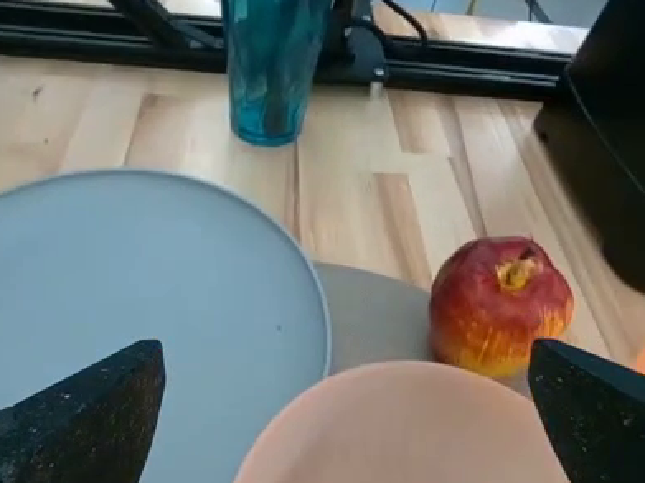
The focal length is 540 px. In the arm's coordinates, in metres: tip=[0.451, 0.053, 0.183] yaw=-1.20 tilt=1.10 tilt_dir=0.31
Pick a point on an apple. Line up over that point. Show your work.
Apple: at (502, 297)
Going straight down, the gripper lands: below the picture
Offset right in the picture: about 0.104 m
Offset up in the picture: about 0.114 m
Picture right, in the arm's axes = (cos(yaw), sin(yaw)) = (cos(-1.20), sin(-1.20)) = (0.362, -0.932)
Picture up, in the arm's axes = (-sin(yaw), cos(yaw)) = (0.932, 0.362)
Move = offset right * picture right + offset up * picture up = 0.104 * (0.362, -0.932) + 0.114 * (0.932, 0.362) = (0.144, -0.056) m
Goal = tip + move = (0.451, 0.053) + (0.144, -0.056) = (0.595, -0.003) m
Distance to move = sqrt(0.144^2 + (-0.056)^2) = 0.155 m
Lined up already (within 0.02 m)? 0.155 >= 0.02, so no
